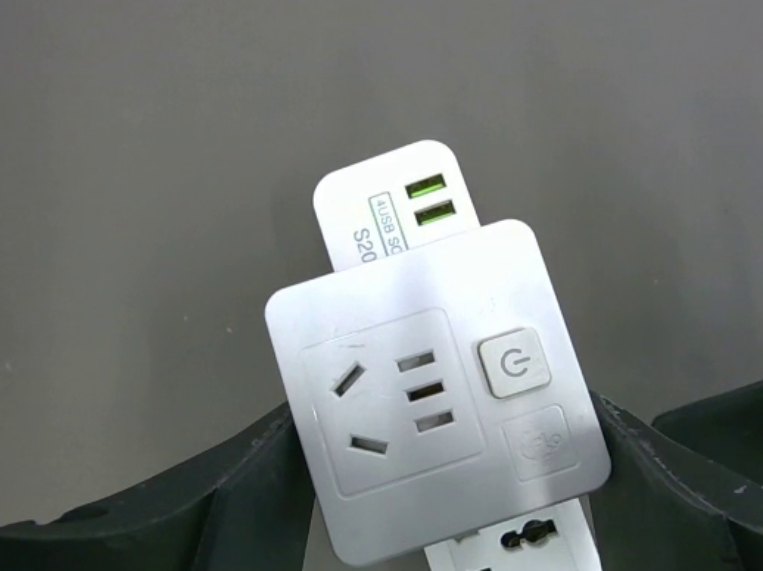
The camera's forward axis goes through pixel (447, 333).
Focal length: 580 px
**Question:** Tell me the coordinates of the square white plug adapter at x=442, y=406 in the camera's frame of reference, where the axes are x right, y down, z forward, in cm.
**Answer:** (-0.1, 1.5, 11.7)

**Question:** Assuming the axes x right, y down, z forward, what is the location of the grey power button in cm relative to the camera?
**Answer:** (1.4, 0.5, 11.8)

